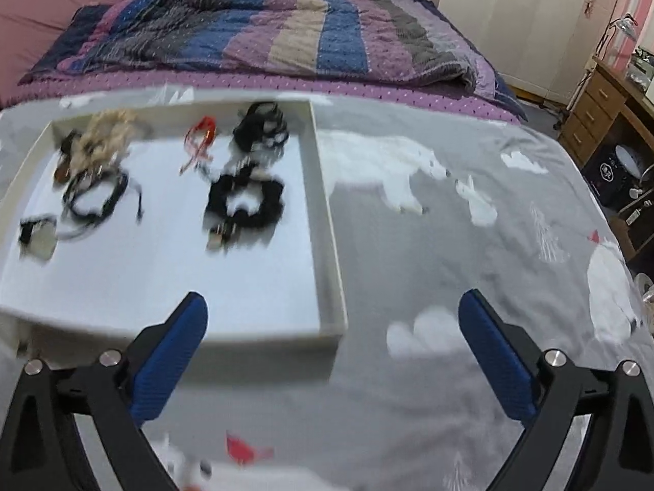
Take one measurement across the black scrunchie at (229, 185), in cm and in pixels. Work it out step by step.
Real size ≈ 6.4 cm
Edges: (211, 213), (283, 185)
Size in the image = √((283 − 211)² + (213 − 185)²) = 77 px
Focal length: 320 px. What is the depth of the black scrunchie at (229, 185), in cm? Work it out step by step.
Depth = focal length × real size / size in the image = 320 × 6.4 / 77 = 26.6 cm
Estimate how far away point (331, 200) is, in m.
0.28
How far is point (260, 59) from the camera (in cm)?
92.5
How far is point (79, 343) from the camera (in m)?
0.16
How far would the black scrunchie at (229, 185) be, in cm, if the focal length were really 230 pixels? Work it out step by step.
Depth = focal length × real size / size in the image = 230 × 6.4 / 77 = 19.1 cm
